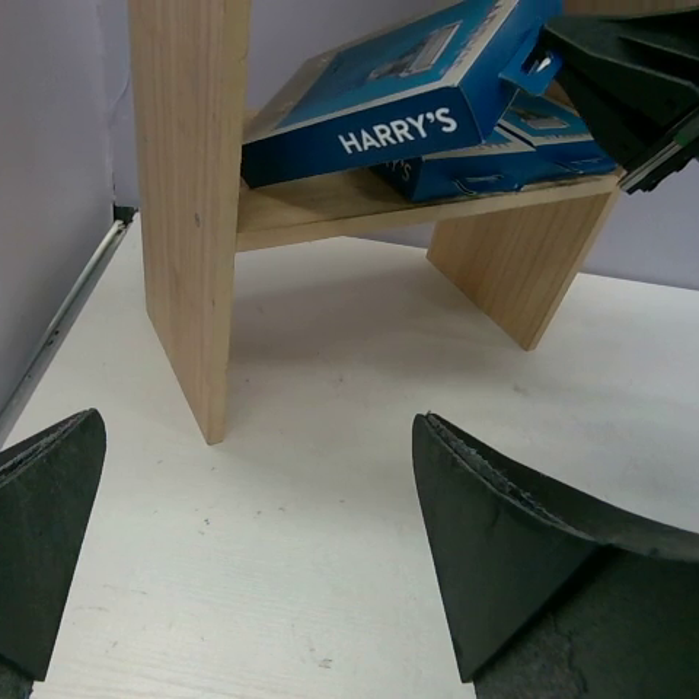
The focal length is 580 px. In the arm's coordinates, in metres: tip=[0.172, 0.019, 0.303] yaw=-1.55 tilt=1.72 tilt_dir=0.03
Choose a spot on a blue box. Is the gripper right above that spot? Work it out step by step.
Blue box: pixel (423, 86)
Spot straight below the gripper: below the picture
Offset right in the picture ~ 0.072 m
Offset up in the picture ~ 0.206 m
Picture right, in the arm's axes = (cos(yaw), sin(yaw)) = (cos(-1.55), sin(-1.55)) = (0.021, -1.000)
Picture up, in the arm's axes = (-sin(yaw), cos(yaw)) = (1.000, 0.021)
Move = offset right * picture right + offset up * picture up = 0.072 * (0.021, -1.000) + 0.206 * (1.000, 0.021) = (0.208, -0.068) m
Target = tip + move = (0.172, 0.019) + (0.208, -0.068) = (0.380, -0.049) m
Length of the move = sqrt(0.208**2 + (-0.068)**2) = 0.219 m
Lined up (within 0.02 m)? 0.219 >= 0.02, so no
